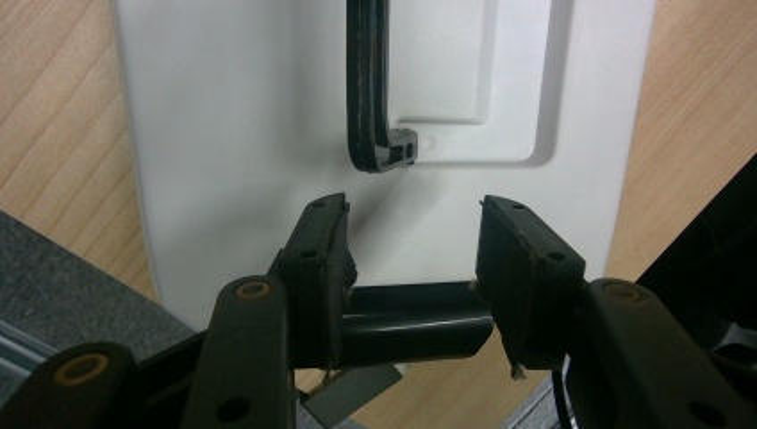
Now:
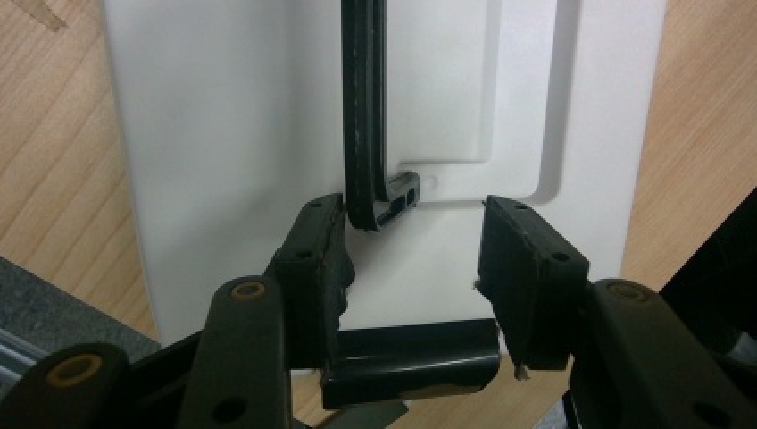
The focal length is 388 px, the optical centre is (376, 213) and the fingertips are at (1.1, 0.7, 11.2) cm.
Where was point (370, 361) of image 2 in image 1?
[371, 319]
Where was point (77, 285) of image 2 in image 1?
[75, 240]
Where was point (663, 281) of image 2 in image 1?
[654, 256]
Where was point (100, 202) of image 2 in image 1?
[100, 157]
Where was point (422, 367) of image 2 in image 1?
[422, 326]
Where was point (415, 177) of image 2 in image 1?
[413, 134]
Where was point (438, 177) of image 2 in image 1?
[436, 138]
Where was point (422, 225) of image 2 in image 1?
[420, 183]
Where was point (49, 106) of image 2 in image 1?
[50, 57]
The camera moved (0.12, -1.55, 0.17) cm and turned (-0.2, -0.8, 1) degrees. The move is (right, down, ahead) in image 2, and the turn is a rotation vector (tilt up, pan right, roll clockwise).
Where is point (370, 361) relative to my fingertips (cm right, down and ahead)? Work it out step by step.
In image 1: (371, 319)
Lens distortion: small
Corrected for the turn = (371, 319) rotated by (0.2, 0.8, -1) degrees = (378, 318)
Disparity in y = 318 − 361 = -43 px
Pixels from centre = 318 − 213 = 105 px
Depth = (focal length × move down − pixels from centre × move ahead) ÷ disparity = (388 × (-1.55) − 105 × 0.17) ÷ (-43) = (-601.4 − 17.85) ÷ (-43) = -619.25 ÷ (-43) = 14.4 cm
Right of the camera = (x − centre x) × depth ÷ focal length = (370 − 376) × 14.4 ÷ 388 = -0.2 cm
Down from the camera = (y − centre y) × depth ÷ focal length = (361 − 213) × 14.4 ÷ 388 = 5.5 cm
From the fingertips = (right, down, depth) − fingertips = (-0.2, 5.5, 14.4) − (1.1, 0.7, 11.2) = (-1.3, 4.8, 3.2) cm
Between the fingers? no
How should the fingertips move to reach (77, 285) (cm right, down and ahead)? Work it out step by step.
In image 1: (75, 240)
Lens distortion: small
Corrected for the turn = (75, 240) rotated by (0.2, 0.8, -1) degrees = (84, 244)
Disparity in y = 244 − 285 = -41 px
Pixels from centre = 244 − 213 = 31 px
Depth = (focal length × move down − pixels from centre × move ahead) ÷ disparity = (388 × (-1.55) − 31 × 0.17) ÷ (-41) = (-601.4 − 5.27) ÷ (-41) = -606.67 ÷ (-41) = 14.8 cm
Right of the camera ≈ -11.6 cm
Down from the camera ≈ 2.8 cm
From the fingertips = (right, down, depth) − fingertips = (-11.6, 2.8, 14.8) − (1.1, 0.7, 11.2) = (-12.7, 2.1, 3.6) cm
Between the fingers? no
